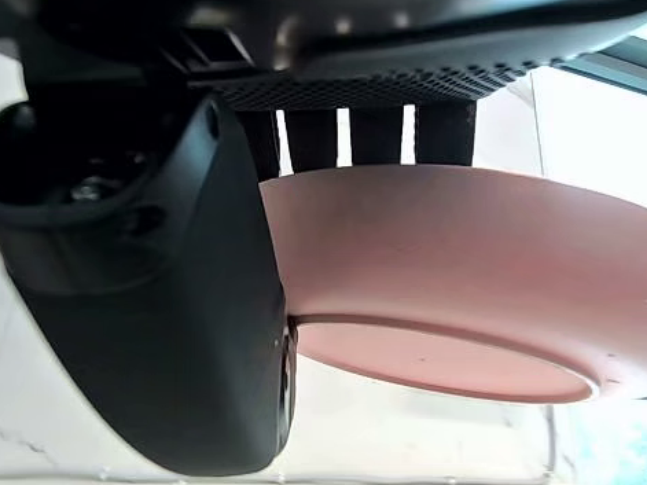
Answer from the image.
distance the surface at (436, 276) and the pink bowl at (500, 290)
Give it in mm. 14 mm.
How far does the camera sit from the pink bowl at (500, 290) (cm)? 8.9 cm.
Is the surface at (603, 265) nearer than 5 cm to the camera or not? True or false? False.
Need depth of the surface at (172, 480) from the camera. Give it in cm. 53.2 cm.
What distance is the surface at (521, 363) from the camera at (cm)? 16.0 cm.
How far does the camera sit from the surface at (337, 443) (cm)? 59.7 cm.
